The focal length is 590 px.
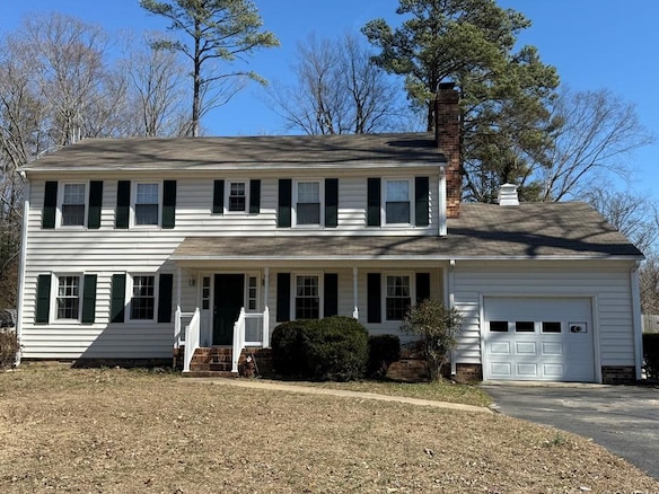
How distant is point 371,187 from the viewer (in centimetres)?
1642

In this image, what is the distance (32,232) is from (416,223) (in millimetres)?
10842

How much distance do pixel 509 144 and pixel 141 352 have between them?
19541 mm

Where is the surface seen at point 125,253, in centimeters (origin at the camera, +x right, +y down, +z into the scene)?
(-570, 17, 1627)

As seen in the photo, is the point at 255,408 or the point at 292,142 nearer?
the point at 255,408

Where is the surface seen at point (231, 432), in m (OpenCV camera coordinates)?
(-1.24, 2.36, 7.44)

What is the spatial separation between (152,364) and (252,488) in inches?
441

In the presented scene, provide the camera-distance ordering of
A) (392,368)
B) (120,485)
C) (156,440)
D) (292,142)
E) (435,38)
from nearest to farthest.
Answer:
(120,485), (156,440), (392,368), (292,142), (435,38)

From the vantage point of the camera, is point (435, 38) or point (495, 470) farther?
point (435, 38)

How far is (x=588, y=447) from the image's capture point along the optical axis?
7136 mm

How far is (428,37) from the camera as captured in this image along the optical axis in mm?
27362

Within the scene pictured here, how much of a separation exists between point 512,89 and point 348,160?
12.9 meters

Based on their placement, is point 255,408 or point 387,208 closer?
point 255,408

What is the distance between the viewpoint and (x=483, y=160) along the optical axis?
27.7m

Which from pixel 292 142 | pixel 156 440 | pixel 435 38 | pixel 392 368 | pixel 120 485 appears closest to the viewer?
pixel 120 485

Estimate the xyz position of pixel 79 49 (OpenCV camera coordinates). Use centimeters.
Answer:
(-1377, -1092, 3190)

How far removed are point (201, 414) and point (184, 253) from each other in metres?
7.02

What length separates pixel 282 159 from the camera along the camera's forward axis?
17035 millimetres

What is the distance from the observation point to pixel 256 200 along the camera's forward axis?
1656 centimetres

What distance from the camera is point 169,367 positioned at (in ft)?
50.3

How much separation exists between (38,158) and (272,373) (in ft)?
32.8

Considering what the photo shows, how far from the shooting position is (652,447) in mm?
7317

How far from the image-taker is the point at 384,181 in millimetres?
16456
